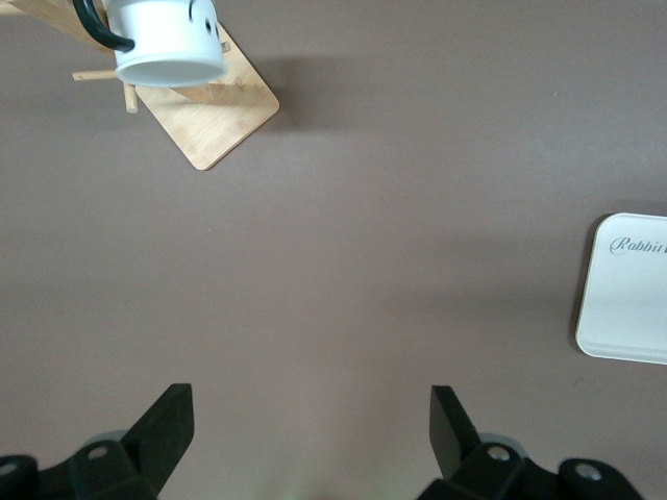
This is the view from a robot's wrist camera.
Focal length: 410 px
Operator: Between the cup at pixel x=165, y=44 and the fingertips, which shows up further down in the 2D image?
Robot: the fingertips
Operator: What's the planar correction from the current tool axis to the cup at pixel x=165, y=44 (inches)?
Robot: 4.8 inches to the left, 8.3 inches up
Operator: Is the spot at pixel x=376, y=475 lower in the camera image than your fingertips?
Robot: yes
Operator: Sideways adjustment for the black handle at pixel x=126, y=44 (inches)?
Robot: 5.8 inches to the left
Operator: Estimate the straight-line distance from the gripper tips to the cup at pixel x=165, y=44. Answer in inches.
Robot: 11.5 inches
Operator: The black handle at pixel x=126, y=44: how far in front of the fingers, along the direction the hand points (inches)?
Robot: 6.1 inches
